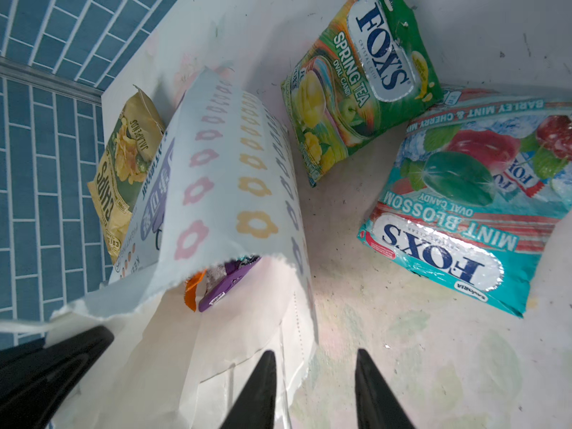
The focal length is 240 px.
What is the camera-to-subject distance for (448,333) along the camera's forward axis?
0.644 ft

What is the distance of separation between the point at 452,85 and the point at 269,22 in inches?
10.15

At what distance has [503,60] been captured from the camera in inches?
6.97

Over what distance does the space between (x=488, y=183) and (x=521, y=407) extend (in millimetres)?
166

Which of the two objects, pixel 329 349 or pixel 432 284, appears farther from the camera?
pixel 329 349

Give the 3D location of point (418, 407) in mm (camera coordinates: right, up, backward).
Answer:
(127, -172, -210)

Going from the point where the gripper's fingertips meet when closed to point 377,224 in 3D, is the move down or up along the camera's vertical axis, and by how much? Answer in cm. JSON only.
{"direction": "up", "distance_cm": 4.5}

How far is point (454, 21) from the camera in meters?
0.200

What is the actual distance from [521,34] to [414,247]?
6.76 inches

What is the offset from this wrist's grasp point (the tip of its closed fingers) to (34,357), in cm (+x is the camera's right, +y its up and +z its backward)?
(-11.0, 0.0, -1.5)

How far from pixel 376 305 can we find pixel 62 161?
86.6 centimetres

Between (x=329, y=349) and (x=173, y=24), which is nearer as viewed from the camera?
(x=329, y=349)

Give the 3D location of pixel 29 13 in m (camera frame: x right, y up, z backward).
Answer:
(-0.495, 0.367, -0.549)

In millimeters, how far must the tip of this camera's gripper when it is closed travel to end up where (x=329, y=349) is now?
209

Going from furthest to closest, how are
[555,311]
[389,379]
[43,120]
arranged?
[43,120] → [389,379] → [555,311]

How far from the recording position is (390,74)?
19.9 cm

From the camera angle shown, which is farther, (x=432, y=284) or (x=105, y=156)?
(x=105, y=156)

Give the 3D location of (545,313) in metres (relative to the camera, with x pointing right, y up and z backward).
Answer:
(0.192, -0.068, -0.156)

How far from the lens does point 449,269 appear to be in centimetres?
17.3

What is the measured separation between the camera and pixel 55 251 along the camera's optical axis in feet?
2.234

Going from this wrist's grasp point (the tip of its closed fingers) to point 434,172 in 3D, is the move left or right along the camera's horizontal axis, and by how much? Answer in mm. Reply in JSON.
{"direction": "right", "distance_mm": 103}

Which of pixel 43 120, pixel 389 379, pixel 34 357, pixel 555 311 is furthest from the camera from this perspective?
pixel 43 120

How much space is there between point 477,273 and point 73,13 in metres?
0.800

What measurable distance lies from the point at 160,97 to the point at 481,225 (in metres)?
0.597

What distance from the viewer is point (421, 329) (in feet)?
0.690

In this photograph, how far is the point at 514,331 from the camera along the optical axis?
0.548ft

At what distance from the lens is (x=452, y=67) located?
200 mm
